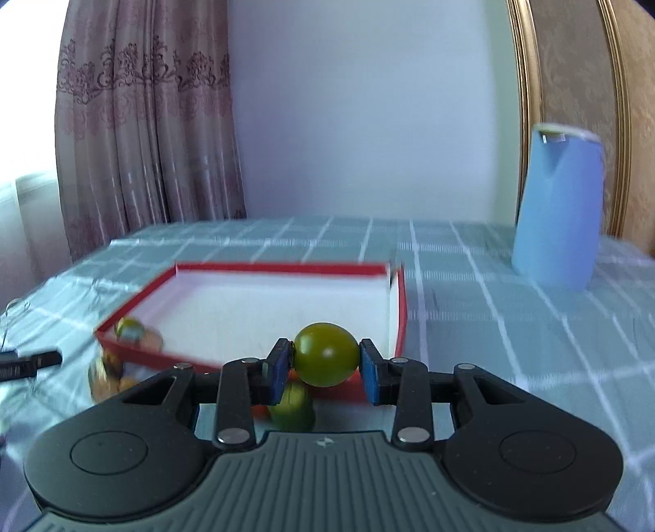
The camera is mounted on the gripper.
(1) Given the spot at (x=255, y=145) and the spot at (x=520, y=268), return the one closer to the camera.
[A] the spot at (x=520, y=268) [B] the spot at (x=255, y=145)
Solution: [A]
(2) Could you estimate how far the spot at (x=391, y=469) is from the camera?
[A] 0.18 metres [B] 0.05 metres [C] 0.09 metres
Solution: [B]
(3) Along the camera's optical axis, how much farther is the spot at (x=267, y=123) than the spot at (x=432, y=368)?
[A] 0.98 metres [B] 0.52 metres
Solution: [A]
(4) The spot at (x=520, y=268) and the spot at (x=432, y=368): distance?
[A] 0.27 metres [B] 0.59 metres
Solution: [A]
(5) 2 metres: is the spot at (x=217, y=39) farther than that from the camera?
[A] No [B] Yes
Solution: [A]
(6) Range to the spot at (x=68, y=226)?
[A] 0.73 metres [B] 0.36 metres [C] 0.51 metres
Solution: [A]
